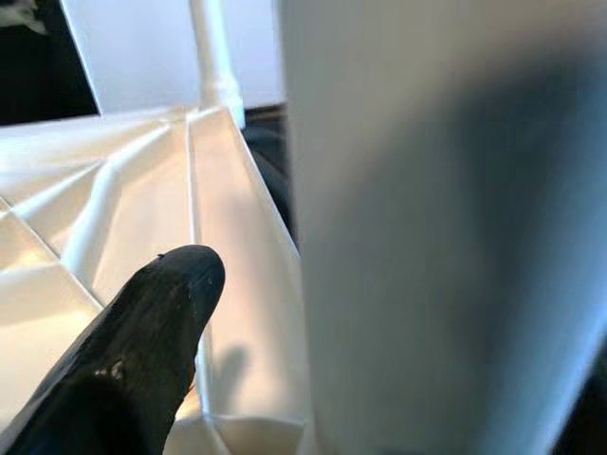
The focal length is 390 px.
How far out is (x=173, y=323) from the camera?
0.069 m

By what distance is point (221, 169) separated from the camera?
0.943 ft

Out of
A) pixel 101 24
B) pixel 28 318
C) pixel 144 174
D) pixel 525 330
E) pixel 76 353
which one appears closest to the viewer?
pixel 76 353

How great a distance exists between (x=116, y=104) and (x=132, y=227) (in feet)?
1.292

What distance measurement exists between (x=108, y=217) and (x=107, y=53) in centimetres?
38.2

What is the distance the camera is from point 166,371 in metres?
0.065

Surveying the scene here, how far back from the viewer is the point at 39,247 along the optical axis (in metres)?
0.212

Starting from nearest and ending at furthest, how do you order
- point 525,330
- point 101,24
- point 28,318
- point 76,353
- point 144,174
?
point 76,353
point 525,330
point 28,318
point 144,174
point 101,24

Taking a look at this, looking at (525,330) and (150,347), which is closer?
(150,347)

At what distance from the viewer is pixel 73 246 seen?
0.678 feet

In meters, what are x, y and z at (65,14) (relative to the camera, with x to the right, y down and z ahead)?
(-0.311, -0.275, 0.493)

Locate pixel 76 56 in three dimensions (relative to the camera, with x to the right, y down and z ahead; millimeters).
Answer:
(-309, -229, 512)

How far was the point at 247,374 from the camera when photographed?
11.6 cm

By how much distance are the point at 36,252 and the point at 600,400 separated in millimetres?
244

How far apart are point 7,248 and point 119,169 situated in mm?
125

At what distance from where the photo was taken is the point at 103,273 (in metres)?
0.180

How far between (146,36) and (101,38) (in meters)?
0.061

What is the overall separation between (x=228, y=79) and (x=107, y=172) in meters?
0.166

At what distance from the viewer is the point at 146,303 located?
6.8 centimetres

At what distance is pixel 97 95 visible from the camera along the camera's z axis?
1.743ft

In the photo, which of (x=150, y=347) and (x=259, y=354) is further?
(x=259, y=354)

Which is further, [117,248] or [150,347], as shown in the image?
[117,248]

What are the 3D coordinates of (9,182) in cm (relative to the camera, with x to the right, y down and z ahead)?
(-24.1, -3.5, 31.0)
